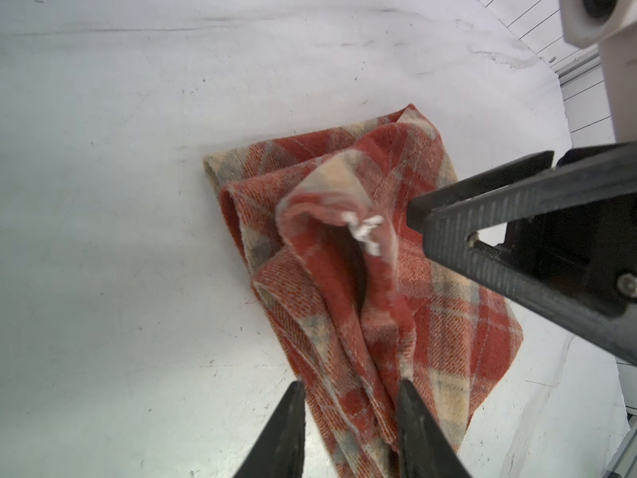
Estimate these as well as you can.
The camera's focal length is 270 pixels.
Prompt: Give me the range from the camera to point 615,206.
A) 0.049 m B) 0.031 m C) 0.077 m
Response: C) 0.077 m

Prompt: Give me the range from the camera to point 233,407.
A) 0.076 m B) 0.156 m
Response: B) 0.156 m

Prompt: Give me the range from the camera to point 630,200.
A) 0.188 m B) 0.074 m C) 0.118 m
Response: B) 0.074 m

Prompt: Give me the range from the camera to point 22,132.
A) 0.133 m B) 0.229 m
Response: A) 0.133 m

